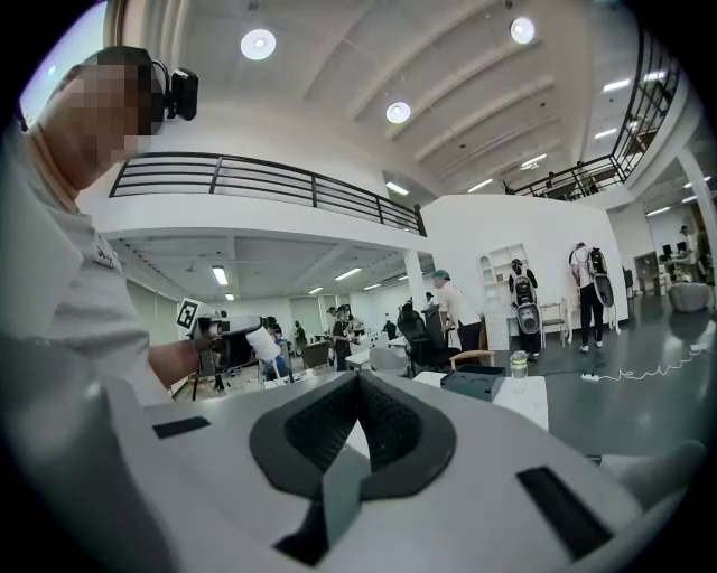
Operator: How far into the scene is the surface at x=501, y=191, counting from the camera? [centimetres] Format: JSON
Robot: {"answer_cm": 530.3}
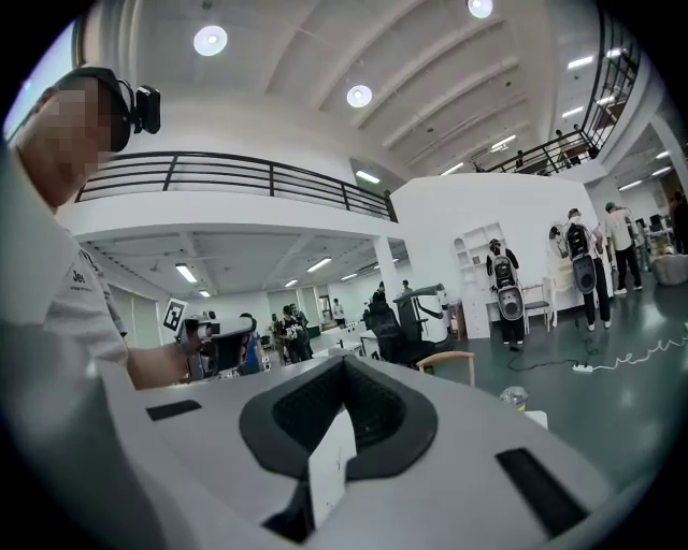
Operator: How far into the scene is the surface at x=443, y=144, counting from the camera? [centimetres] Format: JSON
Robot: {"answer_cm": 467.5}
